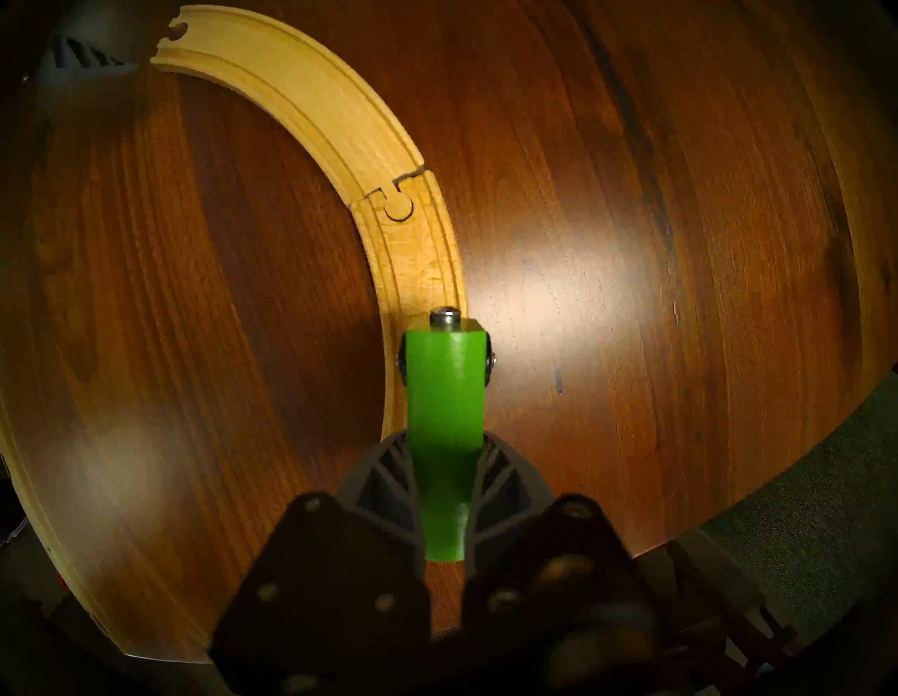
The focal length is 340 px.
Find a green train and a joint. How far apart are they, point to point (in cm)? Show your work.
Green train: pixel (445, 389), depth ≈ 9.7 cm
Joint: pixel (399, 209), depth ≈ 14.7 cm
Gap across the image ≈ 7.4 cm
Depth gap = 14.7 - 9.7 = 5.0 cm
Total distance = sqrt(gap across the image^2 + depth gap^2) = sqrt(7.4^2 + 5.0^2) = 8.9 cm
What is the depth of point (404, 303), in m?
0.152
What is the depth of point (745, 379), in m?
0.184
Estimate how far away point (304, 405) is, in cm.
16.7
